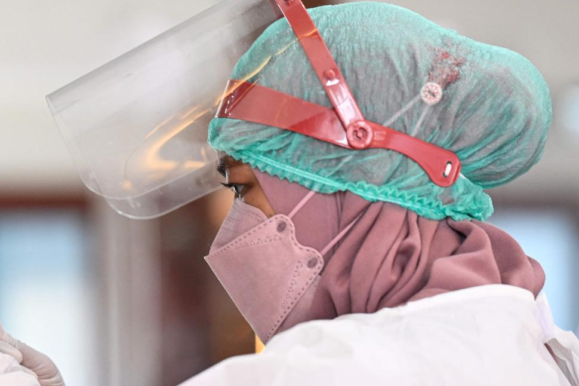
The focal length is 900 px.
- How far should the jaws open to grab the mask ear loop at (339,235)?
- 0.5 centimeters.
- Can you tell how far the green surgical cap is from the camera?
[A] 73.4 centimeters
[B] 51.6 centimeters
- [A] 73.4 centimeters
- the depth at the pink hijab?
[A] 49.5 centimeters
[B] 72.9 centimeters
[C] 33.6 centimeters
- [B] 72.9 centimeters
- Report the longest visible dimension of the clear plastic face shield.
[A] 15.9 centimeters
[B] 34.2 centimeters
- [B] 34.2 centimeters
- What is the longest dimension of the green surgical cap?
[A] 13.8 centimeters
[B] 26.0 centimeters
- [B] 26.0 centimeters
